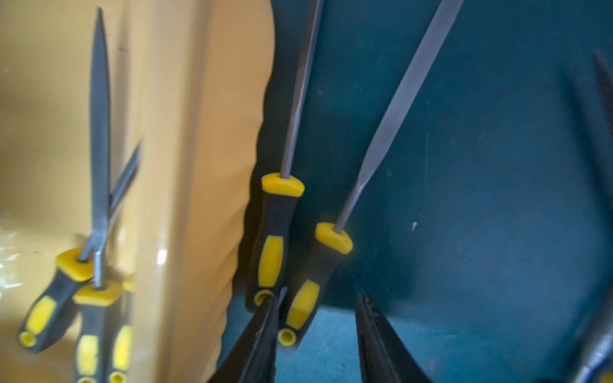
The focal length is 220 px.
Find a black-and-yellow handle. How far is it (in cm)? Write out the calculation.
Position in the image: (284, 192)
Opposite edges: (266, 296), (283, 179)
Size in pixels = sqrt((283 - 266)**2 + (296 - 179)**2) = 118 px
Physical size ~ 4.8 cm
Depth = focal length * physical size / size in pixels = 220 * 4.8 / 118 = 8.9 cm
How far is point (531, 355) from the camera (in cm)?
10.5
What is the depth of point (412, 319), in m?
0.107
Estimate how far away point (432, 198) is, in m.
0.097
